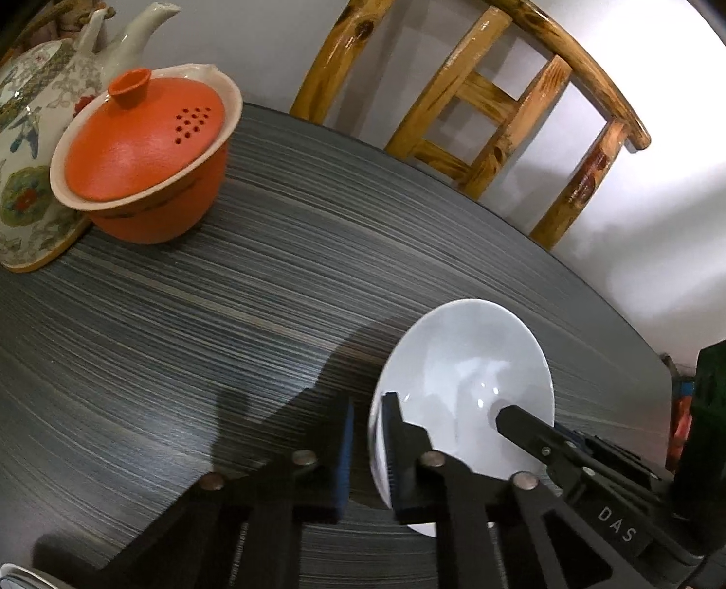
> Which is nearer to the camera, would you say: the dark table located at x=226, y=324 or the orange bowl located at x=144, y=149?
The orange bowl is closest.
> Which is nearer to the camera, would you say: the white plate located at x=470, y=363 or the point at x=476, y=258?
The white plate located at x=470, y=363 is closest.
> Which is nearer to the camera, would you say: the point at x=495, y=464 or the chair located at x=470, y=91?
The point at x=495, y=464 is closest.
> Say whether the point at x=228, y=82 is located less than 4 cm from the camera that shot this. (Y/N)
N
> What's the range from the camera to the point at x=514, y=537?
Roughly 44 mm from the viewpoint.
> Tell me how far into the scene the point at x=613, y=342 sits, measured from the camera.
I'd estimate 278 mm.
